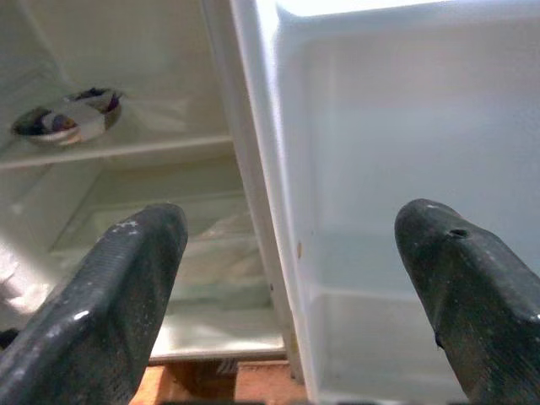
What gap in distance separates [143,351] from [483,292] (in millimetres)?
69

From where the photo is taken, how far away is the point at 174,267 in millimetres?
92

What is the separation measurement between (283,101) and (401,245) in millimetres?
122

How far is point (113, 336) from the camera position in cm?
6.0

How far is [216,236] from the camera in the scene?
56.5cm

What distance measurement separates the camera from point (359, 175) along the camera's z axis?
0.287 meters

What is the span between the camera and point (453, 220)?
0.263ft

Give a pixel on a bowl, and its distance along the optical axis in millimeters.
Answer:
[67, 123], 489 millimeters

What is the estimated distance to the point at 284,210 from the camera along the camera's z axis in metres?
0.236

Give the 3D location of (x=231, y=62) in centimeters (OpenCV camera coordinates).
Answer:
(-2.3, -7.7, 18.5)

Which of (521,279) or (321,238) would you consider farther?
(321,238)

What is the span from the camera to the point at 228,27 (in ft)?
0.560

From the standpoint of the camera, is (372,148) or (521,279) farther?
(372,148)

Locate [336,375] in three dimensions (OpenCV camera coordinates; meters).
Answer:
(0.086, 0.233, 0.465)

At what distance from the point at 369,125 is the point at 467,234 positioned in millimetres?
192

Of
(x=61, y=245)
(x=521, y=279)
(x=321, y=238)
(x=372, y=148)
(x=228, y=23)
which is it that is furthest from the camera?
(x=61, y=245)

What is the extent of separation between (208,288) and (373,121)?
52.1cm

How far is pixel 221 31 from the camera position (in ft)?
0.587
